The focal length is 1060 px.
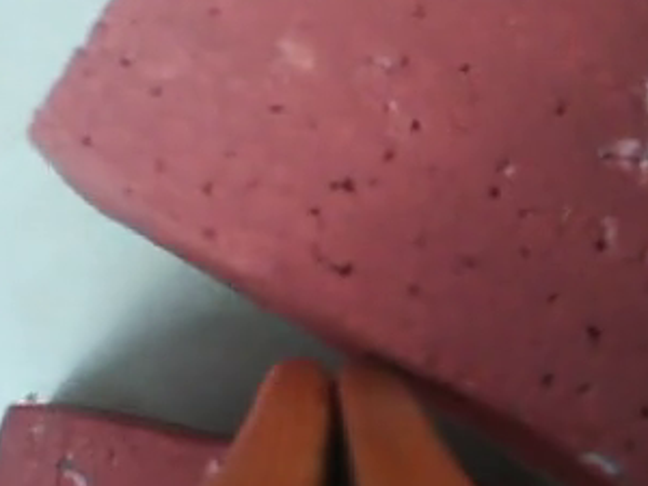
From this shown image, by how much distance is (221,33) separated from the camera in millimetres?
119

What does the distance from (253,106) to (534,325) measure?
3.9cm

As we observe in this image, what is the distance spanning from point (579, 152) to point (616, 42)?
0.049ft

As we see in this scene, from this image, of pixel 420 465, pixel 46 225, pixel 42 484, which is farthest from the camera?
pixel 46 225

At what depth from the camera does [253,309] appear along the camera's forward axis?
200 millimetres

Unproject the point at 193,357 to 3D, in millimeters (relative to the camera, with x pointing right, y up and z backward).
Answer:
(-24, -21, -197)

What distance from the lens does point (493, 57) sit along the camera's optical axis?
0.403ft

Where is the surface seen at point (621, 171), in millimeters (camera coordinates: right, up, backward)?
(34, 8, -122)

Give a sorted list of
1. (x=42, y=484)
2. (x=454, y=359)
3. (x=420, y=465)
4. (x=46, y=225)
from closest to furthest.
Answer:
(x=420, y=465)
(x=454, y=359)
(x=42, y=484)
(x=46, y=225)

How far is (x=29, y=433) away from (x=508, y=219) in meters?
0.07

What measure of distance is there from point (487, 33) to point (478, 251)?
0.03 meters

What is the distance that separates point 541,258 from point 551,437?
1.9 centimetres

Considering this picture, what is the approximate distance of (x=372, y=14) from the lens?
122 mm

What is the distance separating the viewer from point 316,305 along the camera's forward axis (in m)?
0.12

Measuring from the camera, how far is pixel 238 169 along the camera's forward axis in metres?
0.12

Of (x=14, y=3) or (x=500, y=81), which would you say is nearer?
(x=500, y=81)

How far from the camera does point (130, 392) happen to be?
194 mm

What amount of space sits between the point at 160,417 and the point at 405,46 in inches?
3.88

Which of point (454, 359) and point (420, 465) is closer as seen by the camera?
point (420, 465)

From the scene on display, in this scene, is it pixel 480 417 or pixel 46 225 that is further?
pixel 46 225

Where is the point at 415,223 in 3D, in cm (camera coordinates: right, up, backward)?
(1.0, 0.2, -11.8)

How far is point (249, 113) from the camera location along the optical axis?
11.8 centimetres

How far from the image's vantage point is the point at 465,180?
0.12 m
